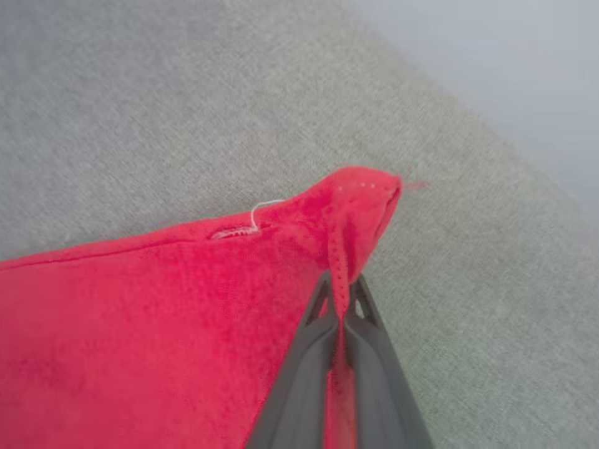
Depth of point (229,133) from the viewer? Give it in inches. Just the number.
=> 7.6
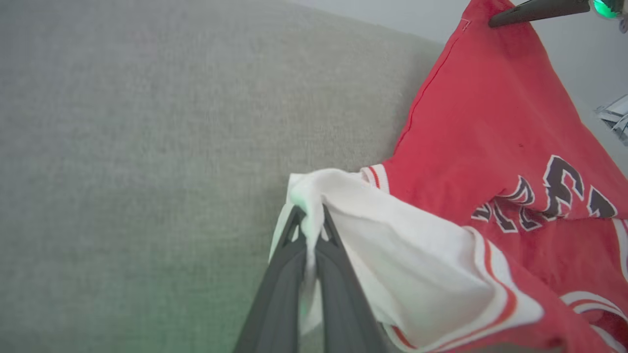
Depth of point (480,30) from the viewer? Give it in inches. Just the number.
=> 10.1
